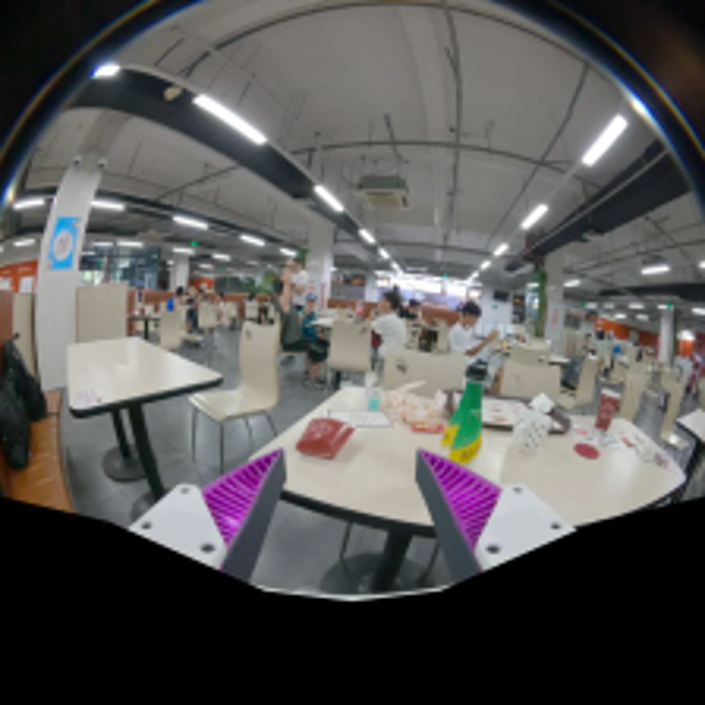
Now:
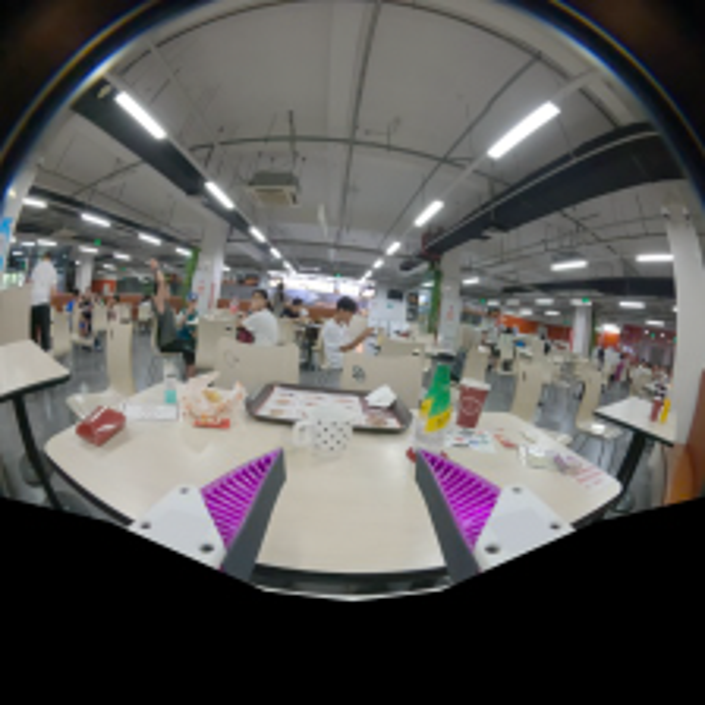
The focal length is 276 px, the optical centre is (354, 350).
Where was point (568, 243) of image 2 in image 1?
[652, 247]
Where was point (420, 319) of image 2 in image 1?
[526, 322]
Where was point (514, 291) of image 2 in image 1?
[610, 294]
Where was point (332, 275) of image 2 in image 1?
[438, 275]
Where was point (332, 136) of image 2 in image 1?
[434, 140]
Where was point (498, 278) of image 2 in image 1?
[596, 281]
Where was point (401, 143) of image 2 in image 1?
[500, 146]
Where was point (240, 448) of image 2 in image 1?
hidden
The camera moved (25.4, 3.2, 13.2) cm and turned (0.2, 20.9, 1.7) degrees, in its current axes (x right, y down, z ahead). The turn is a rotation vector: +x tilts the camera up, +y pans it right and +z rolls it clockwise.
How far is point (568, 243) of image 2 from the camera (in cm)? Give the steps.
Same point in image 1: (652, 247)
Lens distortion: too large to triangulate
Estimated depth ≈ 433.0 cm
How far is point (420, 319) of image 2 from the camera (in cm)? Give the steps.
Same point in image 1: (526, 322)
Lens distortion: too large to triangulate
Estimated depth ≈ 781.5 cm
